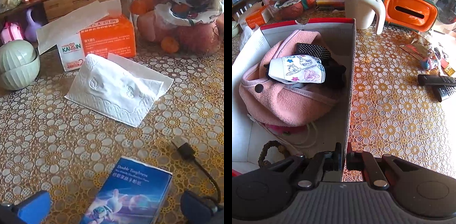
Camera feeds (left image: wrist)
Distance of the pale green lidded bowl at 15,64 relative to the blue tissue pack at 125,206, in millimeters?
It's about 264 mm.

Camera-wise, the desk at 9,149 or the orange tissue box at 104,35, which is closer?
The desk is in front.

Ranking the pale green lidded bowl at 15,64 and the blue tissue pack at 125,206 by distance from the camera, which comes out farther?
The pale green lidded bowl is the more distant one.

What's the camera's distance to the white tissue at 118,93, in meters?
Somewhere near 0.269 m.

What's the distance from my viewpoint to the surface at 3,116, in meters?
Roughly 0.292 m.

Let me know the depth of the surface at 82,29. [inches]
Looks like 11.8 in.

